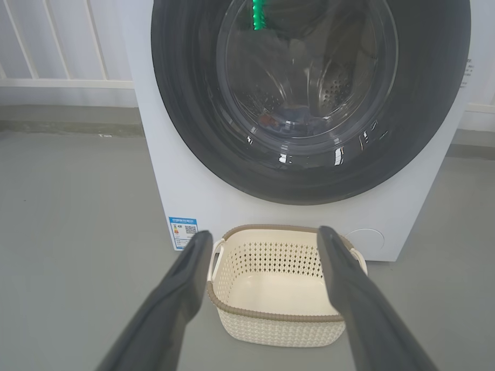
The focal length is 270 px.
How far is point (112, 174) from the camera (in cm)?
100.1
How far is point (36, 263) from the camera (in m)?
0.63
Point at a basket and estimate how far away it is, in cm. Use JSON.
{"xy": [266, 283], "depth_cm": 62.1}
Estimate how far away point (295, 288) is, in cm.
61.1
